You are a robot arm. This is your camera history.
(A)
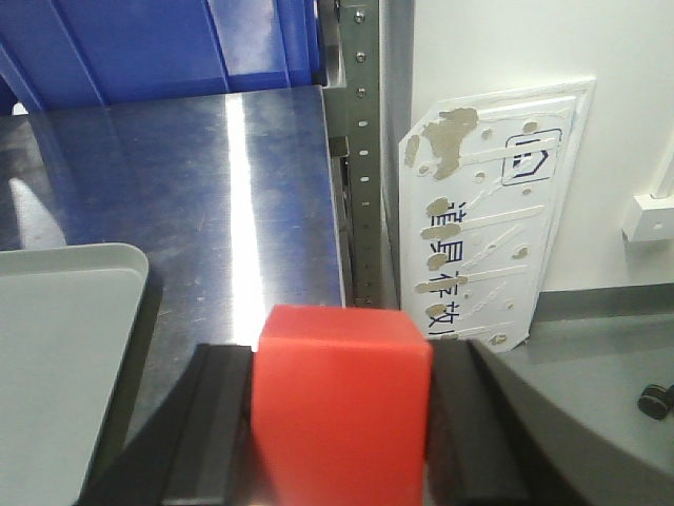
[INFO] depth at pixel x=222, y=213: 407 millimeters
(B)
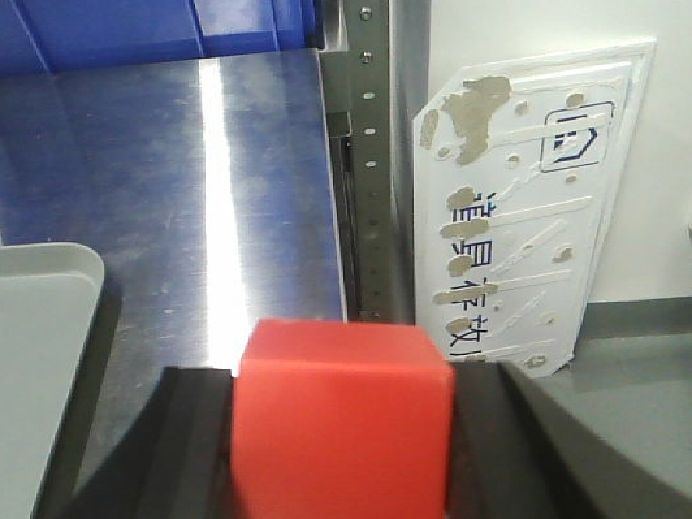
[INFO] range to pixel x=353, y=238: 887 millimeters
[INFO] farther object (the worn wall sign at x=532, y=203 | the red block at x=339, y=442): the worn wall sign
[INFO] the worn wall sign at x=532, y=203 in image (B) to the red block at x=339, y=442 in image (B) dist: 880 millimeters
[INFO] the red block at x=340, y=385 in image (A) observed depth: 93 millimeters
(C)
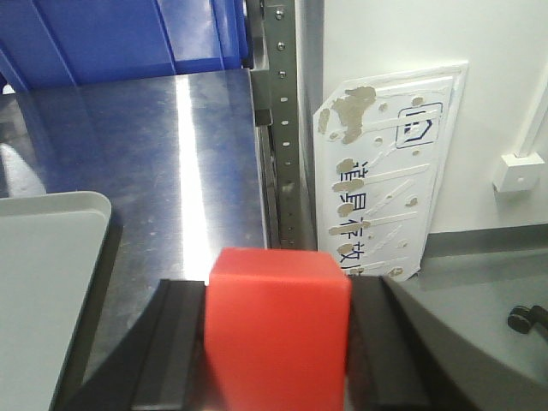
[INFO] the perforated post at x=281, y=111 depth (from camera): 760 millimeters
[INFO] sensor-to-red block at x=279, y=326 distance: 94 millimeters
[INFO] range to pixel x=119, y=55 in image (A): 526 millimeters
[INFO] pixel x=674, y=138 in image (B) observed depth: 900 millimeters
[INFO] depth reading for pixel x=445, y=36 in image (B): 773 millimeters
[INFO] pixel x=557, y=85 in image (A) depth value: 799 millimeters
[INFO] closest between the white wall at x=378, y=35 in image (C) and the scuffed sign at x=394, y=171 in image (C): the white wall
